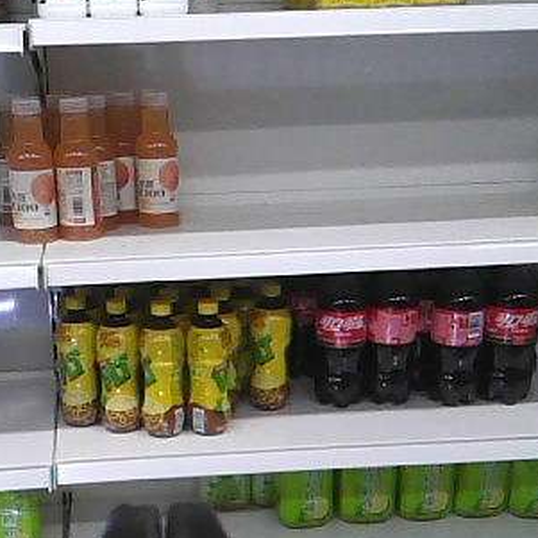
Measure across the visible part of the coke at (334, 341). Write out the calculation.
Real span ~ 7.5 cm
Endpoints: (317, 341), (365, 341)
Span in the image = 365 - 317 = 48 px
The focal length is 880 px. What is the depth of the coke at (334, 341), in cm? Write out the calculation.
Distance = focal length * real span / span in the image = 880 * 7.5 / 48 = 137.5 cm
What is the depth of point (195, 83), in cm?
143.8
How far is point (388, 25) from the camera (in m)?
1.081
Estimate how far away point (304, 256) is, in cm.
118.0
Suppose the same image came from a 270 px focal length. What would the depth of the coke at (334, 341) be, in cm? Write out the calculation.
Distance = focal length * real span / span in the image = 270 * 7.5 / 48 = 42.2 cm
